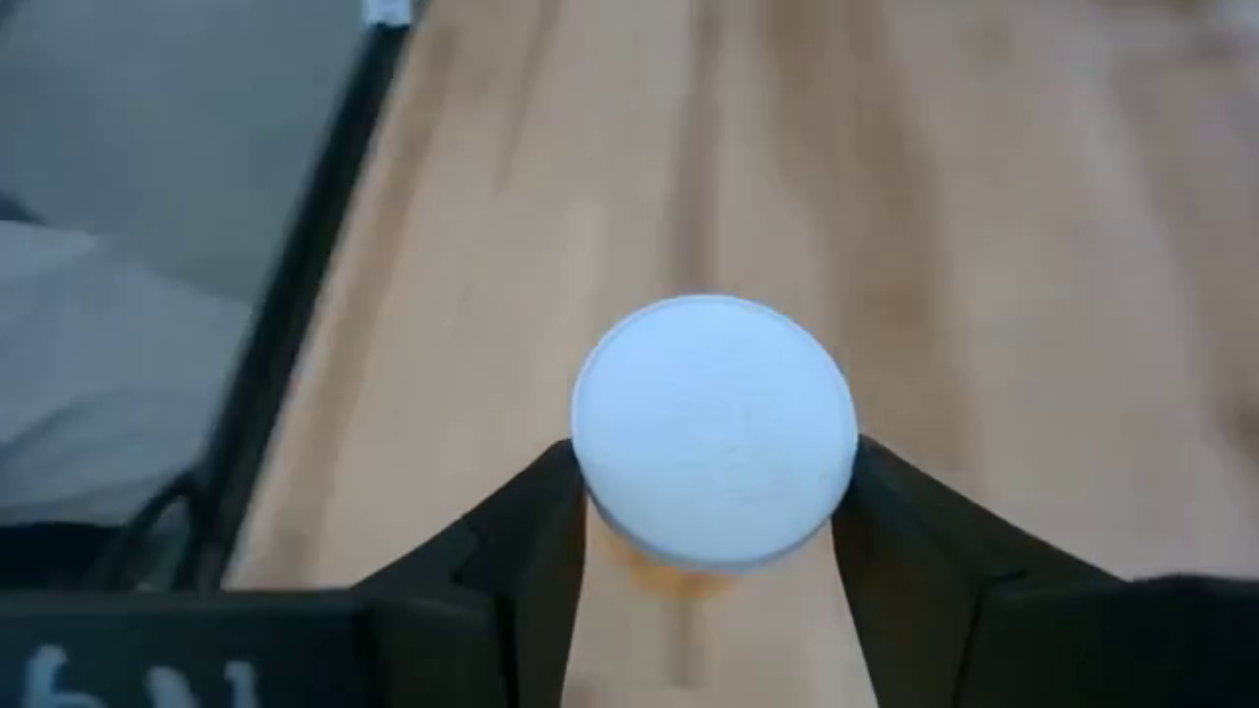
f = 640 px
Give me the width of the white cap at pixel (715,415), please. Just about 0.042 metres.
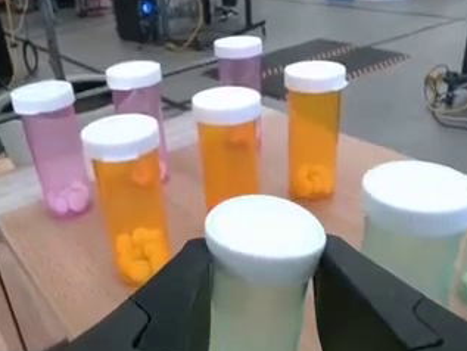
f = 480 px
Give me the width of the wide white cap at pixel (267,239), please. Just about 0.024 metres.
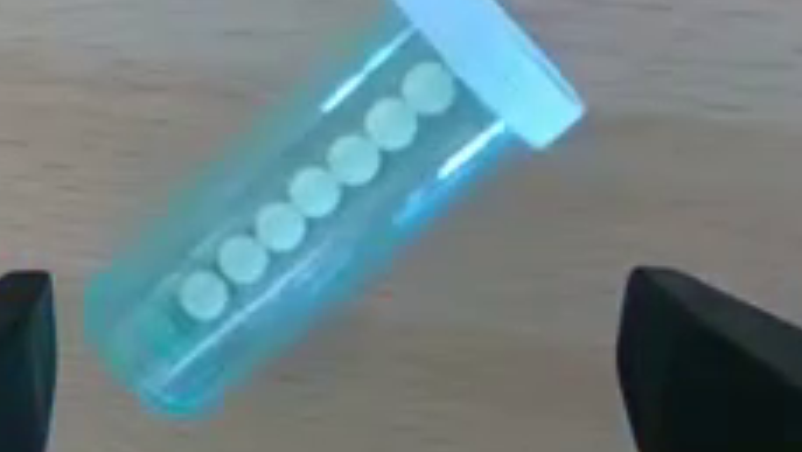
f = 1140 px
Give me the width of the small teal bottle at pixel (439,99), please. Just about 0.025 metres.
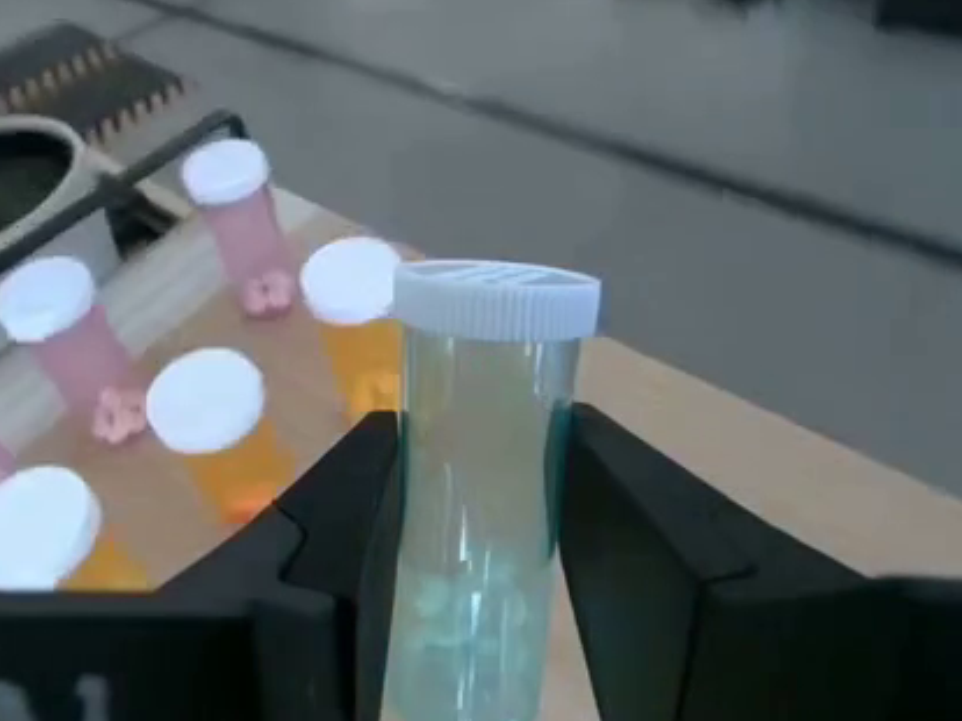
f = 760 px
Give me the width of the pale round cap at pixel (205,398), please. Just about 0.027 metres.
